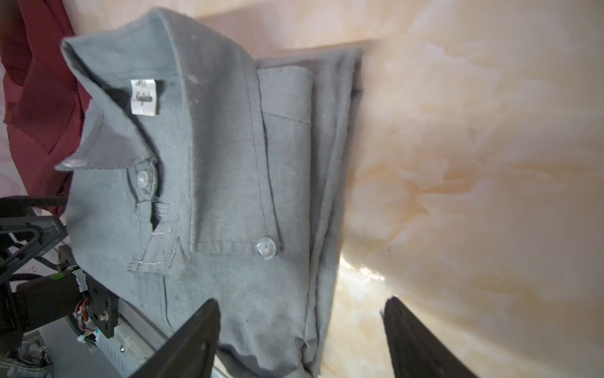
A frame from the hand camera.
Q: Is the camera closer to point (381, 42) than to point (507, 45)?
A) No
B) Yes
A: A) No
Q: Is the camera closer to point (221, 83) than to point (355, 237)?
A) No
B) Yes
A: B) Yes
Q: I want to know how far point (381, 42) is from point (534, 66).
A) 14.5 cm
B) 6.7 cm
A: B) 6.7 cm
